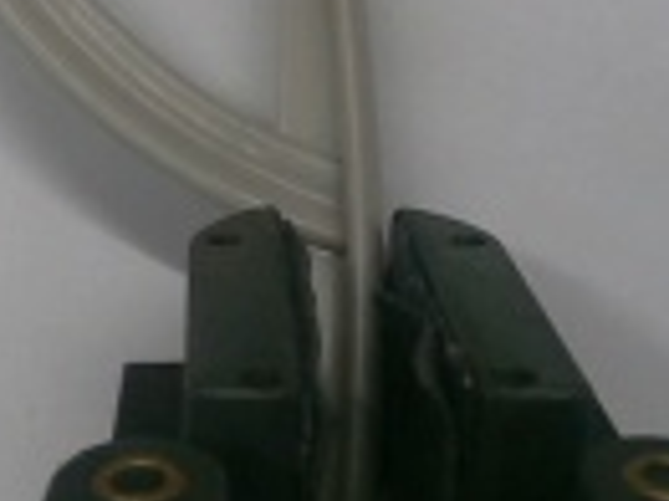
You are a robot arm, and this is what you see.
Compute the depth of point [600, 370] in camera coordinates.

0.12 meters

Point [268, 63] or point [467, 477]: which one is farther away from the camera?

point [268, 63]

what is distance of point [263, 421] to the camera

0.07 meters

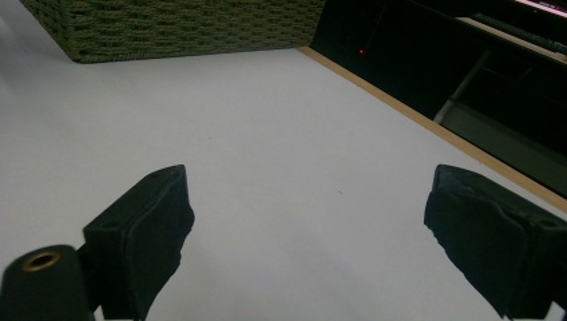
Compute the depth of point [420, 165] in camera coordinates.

0.33 meters

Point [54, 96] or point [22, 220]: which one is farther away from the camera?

point [54, 96]

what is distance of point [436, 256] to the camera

0.23 meters

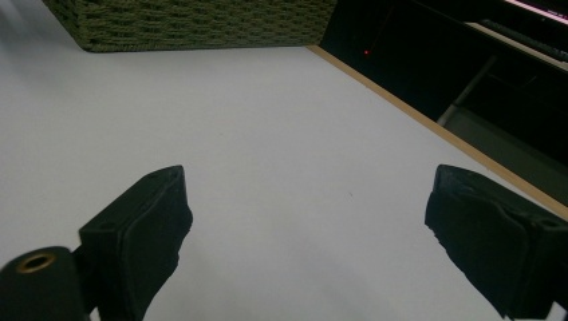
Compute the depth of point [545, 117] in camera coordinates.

1.28 meters

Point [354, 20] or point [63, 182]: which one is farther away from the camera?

point [354, 20]

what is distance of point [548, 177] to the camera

1.32 meters

